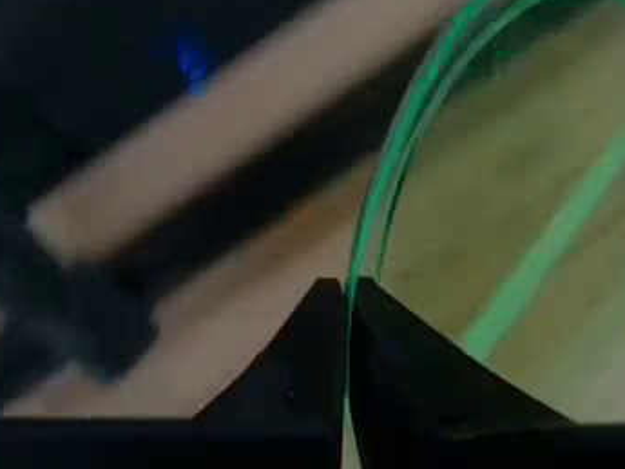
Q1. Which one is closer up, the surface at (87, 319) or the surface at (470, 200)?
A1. The surface at (87, 319)

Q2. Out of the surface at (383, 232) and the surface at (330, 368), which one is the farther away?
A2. The surface at (383, 232)

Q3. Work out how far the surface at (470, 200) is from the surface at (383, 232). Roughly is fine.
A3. ~29 mm

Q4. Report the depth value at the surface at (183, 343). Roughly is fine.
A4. ~185 mm

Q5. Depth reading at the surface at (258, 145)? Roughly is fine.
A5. ~164 mm

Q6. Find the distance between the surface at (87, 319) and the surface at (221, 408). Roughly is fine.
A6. ~96 mm

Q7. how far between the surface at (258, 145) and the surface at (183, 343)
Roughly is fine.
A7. ~68 mm

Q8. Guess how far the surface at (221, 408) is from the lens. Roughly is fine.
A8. ~63 mm

